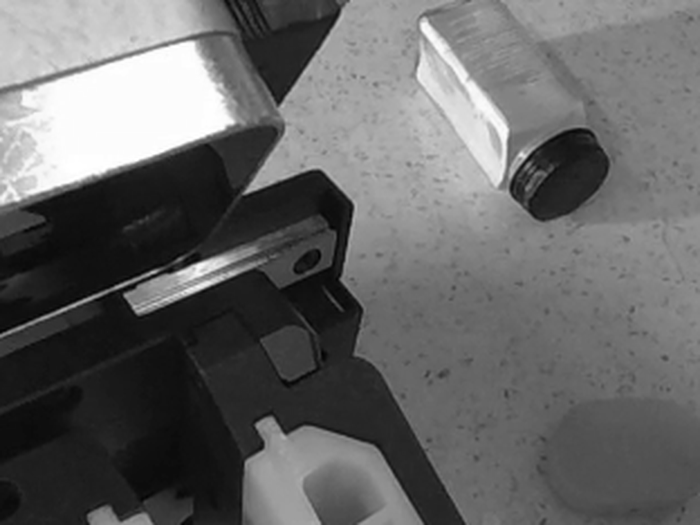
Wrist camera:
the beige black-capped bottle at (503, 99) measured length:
0.112 m.
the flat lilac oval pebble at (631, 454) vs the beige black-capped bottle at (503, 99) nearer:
The flat lilac oval pebble.
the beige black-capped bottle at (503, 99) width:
0.053 m.
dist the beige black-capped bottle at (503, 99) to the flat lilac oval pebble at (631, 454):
0.159 m.
